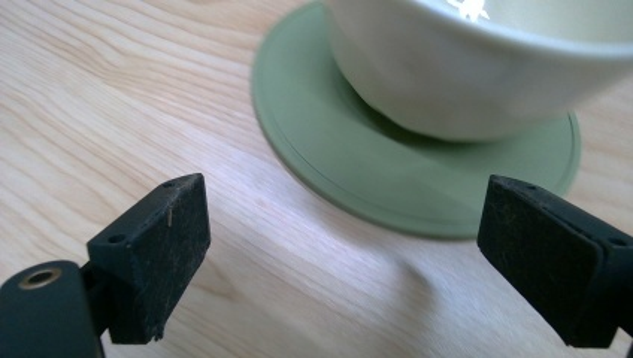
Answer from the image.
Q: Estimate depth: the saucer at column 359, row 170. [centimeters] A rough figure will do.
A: ~13 centimeters
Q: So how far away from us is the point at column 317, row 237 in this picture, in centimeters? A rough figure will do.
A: ~12 centimeters
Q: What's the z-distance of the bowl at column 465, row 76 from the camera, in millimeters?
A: ~85 millimeters
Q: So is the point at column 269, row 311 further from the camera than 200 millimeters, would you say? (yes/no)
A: no
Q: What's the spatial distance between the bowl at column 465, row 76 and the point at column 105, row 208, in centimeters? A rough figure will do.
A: ~12 centimeters
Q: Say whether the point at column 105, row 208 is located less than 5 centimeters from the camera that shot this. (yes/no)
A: no
